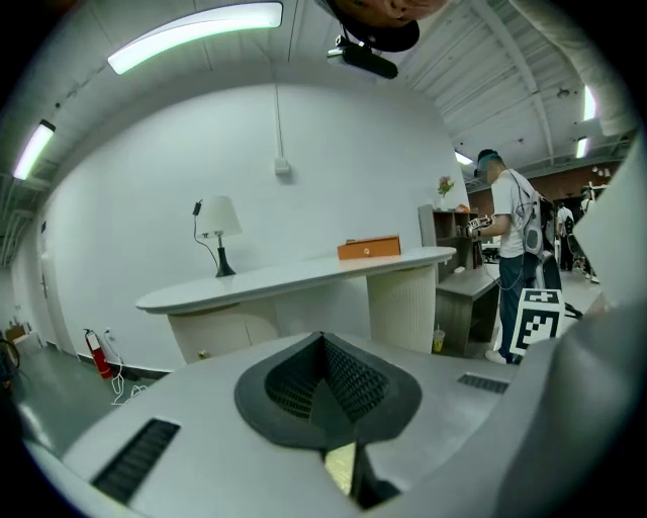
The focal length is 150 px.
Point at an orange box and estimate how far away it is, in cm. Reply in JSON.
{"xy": [376, 247], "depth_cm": 53.7}
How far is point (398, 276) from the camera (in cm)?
47.1
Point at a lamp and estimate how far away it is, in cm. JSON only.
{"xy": [216, 220], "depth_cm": 56.4}
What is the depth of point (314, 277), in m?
0.36
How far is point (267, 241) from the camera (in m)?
0.84
